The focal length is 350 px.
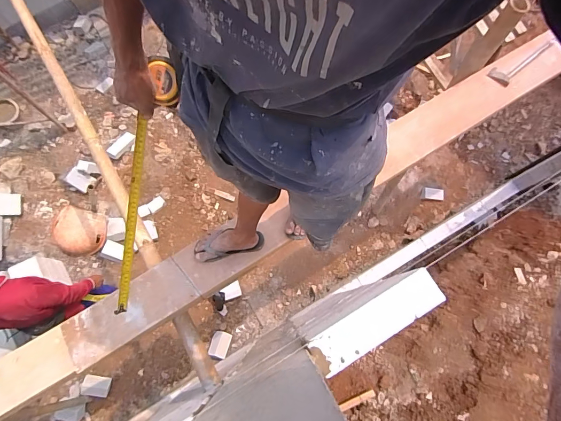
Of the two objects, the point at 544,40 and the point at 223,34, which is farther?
the point at 544,40

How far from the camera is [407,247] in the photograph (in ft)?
8.630

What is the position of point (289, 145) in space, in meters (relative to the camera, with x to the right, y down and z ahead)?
(0.011, -0.080, 0.434)

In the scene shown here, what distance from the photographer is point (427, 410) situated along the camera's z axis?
6.883 ft

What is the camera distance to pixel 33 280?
1661 mm

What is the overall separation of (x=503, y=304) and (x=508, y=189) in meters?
0.801

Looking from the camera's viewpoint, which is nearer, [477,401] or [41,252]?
[477,401]

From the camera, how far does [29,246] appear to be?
7.980ft

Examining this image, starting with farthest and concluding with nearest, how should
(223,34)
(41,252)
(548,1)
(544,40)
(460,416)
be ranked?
(41,252) → (460,416) → (544,40) → (223,34) → (548,1)

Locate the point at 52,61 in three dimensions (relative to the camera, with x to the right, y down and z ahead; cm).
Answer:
(-99.4, -64.9, 154.5)

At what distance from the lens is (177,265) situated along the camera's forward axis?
46.66 inches

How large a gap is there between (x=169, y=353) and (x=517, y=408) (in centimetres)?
225.9

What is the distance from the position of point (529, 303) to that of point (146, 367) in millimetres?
2621

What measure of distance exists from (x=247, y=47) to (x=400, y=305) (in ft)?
2.577

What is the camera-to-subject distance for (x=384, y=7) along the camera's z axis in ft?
0.651

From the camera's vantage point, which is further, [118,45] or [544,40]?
[544,40]

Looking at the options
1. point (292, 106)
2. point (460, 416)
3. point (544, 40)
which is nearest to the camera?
point (292, 106)

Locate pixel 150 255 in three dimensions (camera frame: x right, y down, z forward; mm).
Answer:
(-484, 169, 1324)

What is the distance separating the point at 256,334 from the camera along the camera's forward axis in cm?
267.6

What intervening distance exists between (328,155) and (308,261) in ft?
8.035

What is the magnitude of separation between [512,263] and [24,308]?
2836 mm

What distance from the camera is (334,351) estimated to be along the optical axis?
33.86 inches

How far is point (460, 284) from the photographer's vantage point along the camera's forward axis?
2.488 meters
